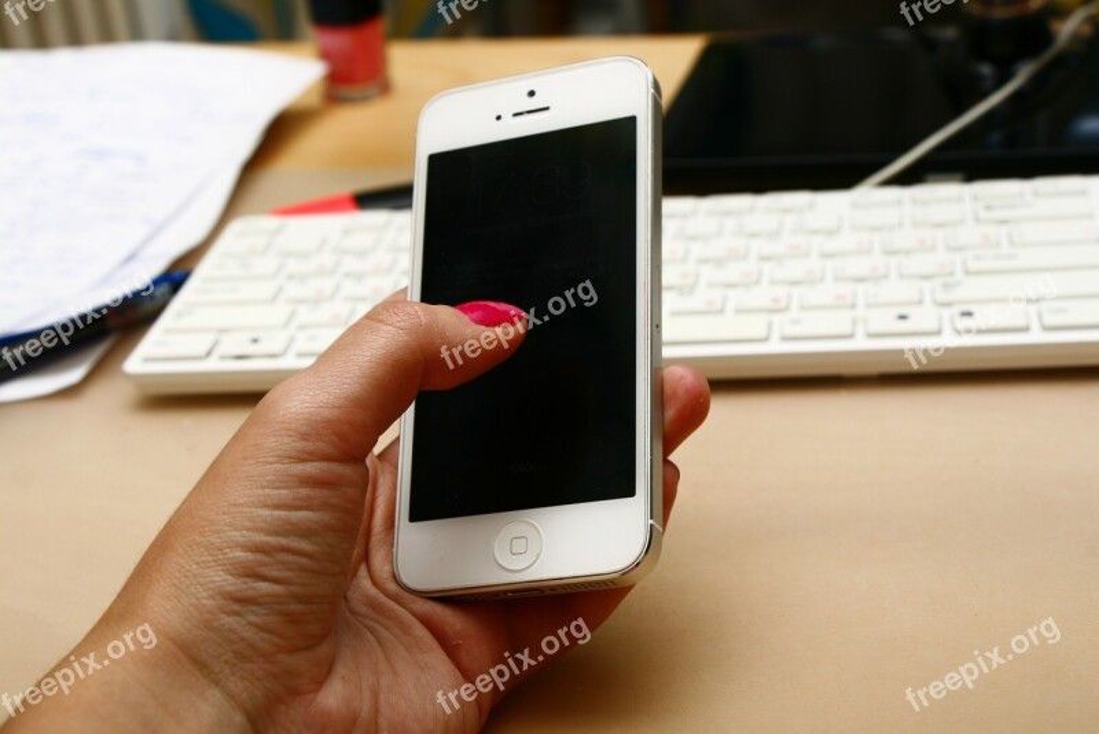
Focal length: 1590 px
The physical width of the smartphone comes out to 5.9 cm.
In the depth comparison of the pen located at x=352, y=202 and the black phone screen, the closer one is the black phone screen.
The width across the black phone screen works out to 5.2 cm.
The smartphone sits 37.1 cm from the camera.
